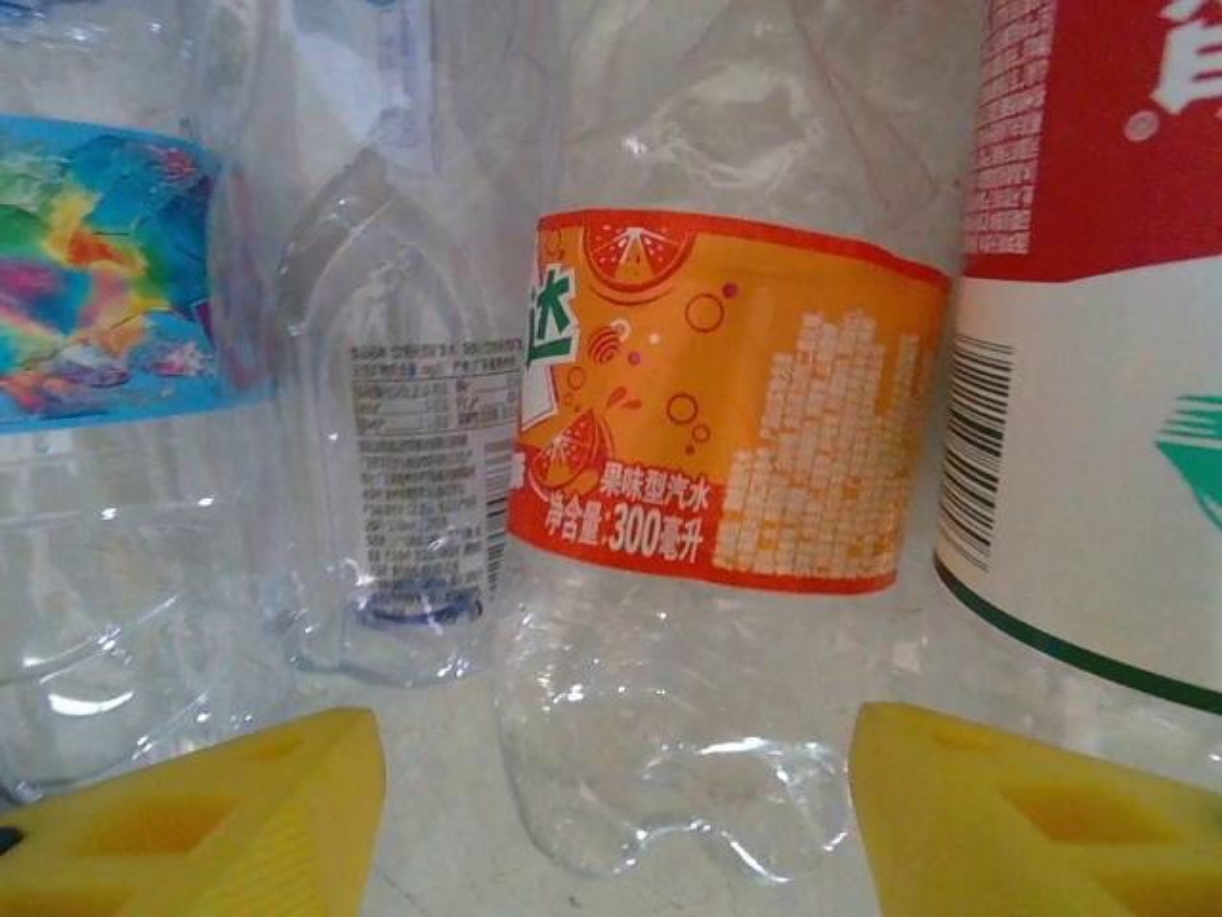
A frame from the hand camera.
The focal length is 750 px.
Q: How far does the orange label lie from the point of view of this shot?
A) 15.3 centimetres
B) 8.2 centimetres
C) 4.4 centimetres
A: B) 8.2 centimetres
Q: How wide does the hand have to open to take the orange label?
A) 20.0 centimetres
B) 4.9 centimetres
C) 12.5 centimetres
D) 7.8 centimetres
A: B) 4.9 centimetres
